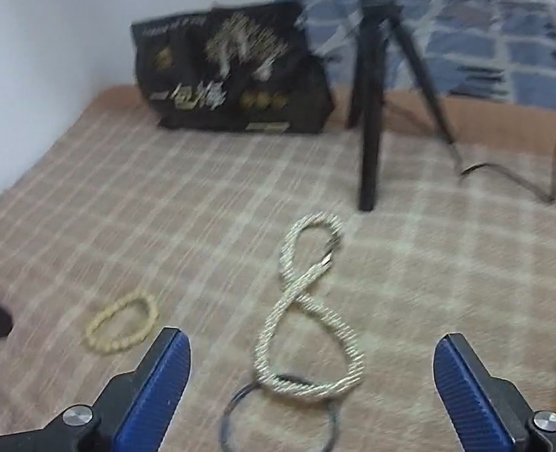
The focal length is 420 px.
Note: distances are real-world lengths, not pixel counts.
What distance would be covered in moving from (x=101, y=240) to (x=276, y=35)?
0.270 metres

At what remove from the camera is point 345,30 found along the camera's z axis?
2.368 ft

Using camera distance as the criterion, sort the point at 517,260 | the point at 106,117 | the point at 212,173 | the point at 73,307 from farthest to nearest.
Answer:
the point at 106,117 > the point at 212,173 > the point at 73,307 > the point at 517,260

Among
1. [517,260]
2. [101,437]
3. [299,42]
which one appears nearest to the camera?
[101,437]

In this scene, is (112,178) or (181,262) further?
(112,178)

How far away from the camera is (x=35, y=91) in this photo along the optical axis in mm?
525

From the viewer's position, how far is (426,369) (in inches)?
9.27

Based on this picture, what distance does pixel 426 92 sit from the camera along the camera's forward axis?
35.8 centimetres

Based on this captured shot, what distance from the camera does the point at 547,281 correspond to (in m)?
0.257

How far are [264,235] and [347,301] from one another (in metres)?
0.099

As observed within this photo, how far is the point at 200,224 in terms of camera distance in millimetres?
374

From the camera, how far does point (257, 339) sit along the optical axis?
279 millimetres

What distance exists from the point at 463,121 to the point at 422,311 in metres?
0.253

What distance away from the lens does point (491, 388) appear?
0.267 ft

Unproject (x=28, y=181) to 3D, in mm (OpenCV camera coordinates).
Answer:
(-353, -61, 507)

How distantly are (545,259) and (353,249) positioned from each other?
154mm

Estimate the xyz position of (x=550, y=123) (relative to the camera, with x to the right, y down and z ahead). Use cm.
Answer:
(30.5, -11.6, 38.6)

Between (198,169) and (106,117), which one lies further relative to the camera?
(106,117)

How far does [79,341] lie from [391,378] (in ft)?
0.793

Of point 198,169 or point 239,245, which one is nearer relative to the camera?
point 239,245

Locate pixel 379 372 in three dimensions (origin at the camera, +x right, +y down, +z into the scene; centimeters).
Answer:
(6.2, 9.2, 24.3)

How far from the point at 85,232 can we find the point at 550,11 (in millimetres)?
1027

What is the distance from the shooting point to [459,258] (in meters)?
0.291
